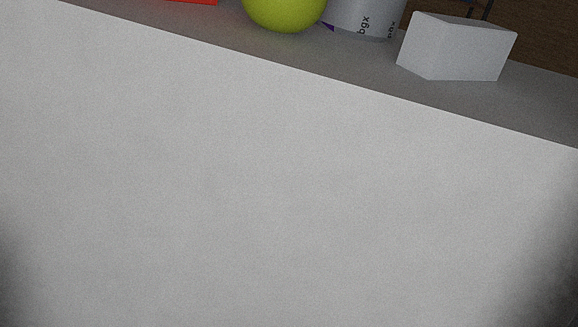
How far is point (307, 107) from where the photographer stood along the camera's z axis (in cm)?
26.6

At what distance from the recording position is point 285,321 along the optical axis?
1.104ft

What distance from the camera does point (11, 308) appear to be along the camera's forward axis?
38.4 cm

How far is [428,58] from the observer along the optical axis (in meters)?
0.299

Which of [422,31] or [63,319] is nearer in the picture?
[422,31]

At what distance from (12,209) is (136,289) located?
0.105 meters

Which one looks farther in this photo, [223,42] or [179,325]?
[179,325]

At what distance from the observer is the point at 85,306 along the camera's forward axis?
367 mm

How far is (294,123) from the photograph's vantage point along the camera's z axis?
0.271 metres

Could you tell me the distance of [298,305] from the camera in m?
0.328

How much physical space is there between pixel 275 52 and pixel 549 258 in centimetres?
20.2

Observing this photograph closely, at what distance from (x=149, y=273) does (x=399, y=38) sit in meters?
0.285

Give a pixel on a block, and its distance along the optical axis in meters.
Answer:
(454, 48), 0.300 meters

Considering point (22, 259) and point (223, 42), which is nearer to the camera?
point (223, 42)

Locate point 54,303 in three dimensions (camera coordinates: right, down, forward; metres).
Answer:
(-0.185, 0.110, 0.372)

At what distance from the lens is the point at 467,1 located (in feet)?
5.882

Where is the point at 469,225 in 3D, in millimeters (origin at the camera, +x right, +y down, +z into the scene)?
(107, 37, 279)

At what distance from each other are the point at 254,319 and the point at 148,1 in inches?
9.18
